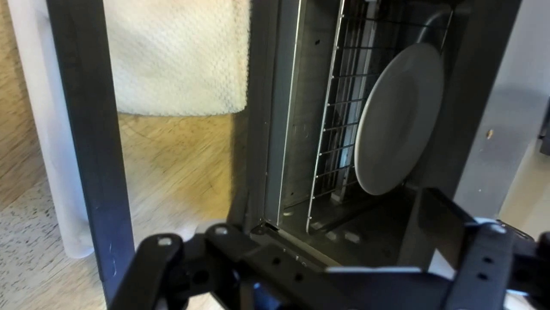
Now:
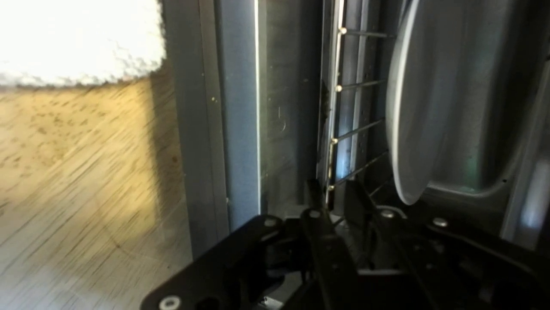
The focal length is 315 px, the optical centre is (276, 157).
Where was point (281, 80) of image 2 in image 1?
[307, 110]
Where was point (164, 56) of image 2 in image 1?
[246, 104]
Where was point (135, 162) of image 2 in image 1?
[225, 147]
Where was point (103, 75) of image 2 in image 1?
[220, 111]
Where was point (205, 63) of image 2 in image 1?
[264, 105]
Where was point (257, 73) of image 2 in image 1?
[288, 113]
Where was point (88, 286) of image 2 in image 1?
[197, 201]
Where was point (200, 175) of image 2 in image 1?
[254, 158]
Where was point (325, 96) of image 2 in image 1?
[336, 120]
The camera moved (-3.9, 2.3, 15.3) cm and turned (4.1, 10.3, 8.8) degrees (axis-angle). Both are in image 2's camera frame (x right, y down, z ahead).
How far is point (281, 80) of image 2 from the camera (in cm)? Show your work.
Match in image 1: (307, 110)
Lens distortion: small
Without the rotation = (307, 110) rotated by (-4.1, -10.3, -8.8) degrees = (245, 133)
Disparity in y = 133 - 80 = 53 px
Pixels from centre = 133 - 157 = -24 px
Depth = (focal length * move down - pixels from centre * move ahead) / disparity = (315 * 2.3 - (-24) * 15.3) / 53 = (724.5 - (-367.2)) / 53 = 1091.7 / 53 = 20.6 cm
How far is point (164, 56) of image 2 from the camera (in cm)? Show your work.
Match in image 1: (246, 104)
Lens distortion: small
Without the rotation = (246, 104) rotated by (-4.1, -10.3, -8.8) degrees = (182, 135)
Disparity in y = 135 - 56 = 79 px
Pixels from centre = 135 - 157 = -22 px
Depth = (focal length * move down - pixels from centre * move ahead) / disparity = (315 * 2.3 - (-22) * 15.3) / 79 = (724.5 - (-336.6)) / 79 = 1061.1 / 79 = 13.4 cm
